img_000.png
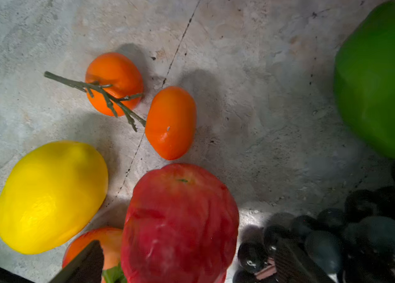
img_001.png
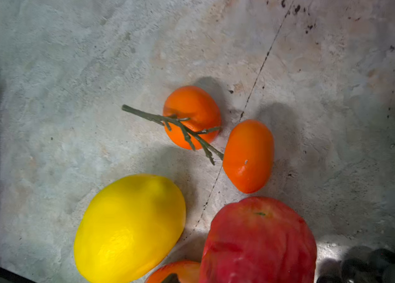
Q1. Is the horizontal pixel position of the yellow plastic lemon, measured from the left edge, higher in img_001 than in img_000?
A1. yes

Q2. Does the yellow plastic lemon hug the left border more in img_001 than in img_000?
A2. no

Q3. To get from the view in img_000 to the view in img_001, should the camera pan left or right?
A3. left

